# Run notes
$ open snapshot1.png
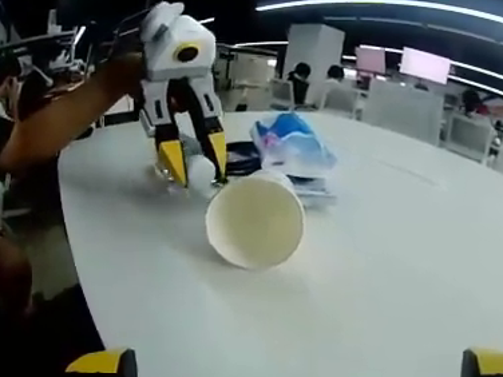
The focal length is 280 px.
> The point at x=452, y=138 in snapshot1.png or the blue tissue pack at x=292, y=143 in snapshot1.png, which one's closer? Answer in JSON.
{"estimate": "blue tissue pack at x=292, y=143 in snapshot1.png"}
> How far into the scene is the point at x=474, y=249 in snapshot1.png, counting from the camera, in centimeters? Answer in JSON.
{"estimate_cm": 26.3}
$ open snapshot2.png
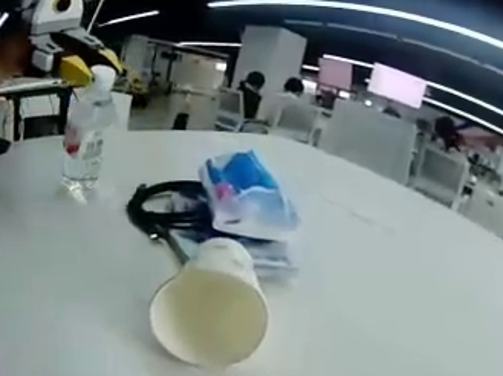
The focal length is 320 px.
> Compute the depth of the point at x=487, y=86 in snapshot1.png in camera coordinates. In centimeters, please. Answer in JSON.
{"estimate_cm": 361.9}
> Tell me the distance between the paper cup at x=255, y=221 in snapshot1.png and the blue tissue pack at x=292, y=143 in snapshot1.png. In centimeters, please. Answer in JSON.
{"estimate_cm": 15.4}
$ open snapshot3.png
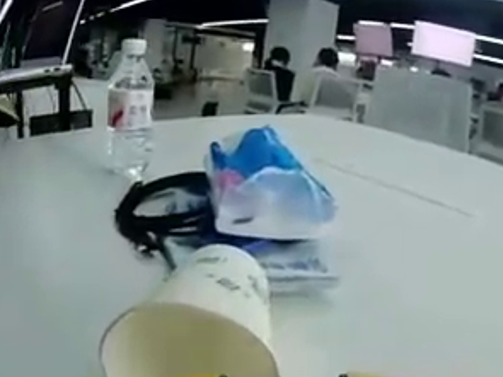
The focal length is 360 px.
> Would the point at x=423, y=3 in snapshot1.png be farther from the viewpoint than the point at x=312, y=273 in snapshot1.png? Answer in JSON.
{"estimate": true}
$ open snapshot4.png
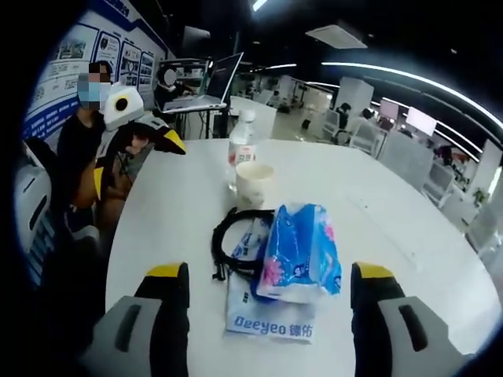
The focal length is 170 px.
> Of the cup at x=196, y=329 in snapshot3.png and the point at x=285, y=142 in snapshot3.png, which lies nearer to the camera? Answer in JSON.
{"estimate": "cup at x=196, y=329 in snapshot3.png"}
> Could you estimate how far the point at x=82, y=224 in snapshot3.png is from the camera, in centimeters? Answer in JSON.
{"estimate_cm": 33.2}
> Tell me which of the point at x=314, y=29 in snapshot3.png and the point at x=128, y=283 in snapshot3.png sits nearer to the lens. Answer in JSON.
{"estimate": "point at x=128, y=283 in snapshot3.png"}
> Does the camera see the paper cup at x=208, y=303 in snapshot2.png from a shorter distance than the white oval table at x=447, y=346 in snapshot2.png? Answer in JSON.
{"estimate": true}
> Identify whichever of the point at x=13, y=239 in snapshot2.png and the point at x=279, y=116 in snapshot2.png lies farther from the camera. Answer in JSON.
{"estimate": "point at x=279, y=116 in snapshot2.png"}
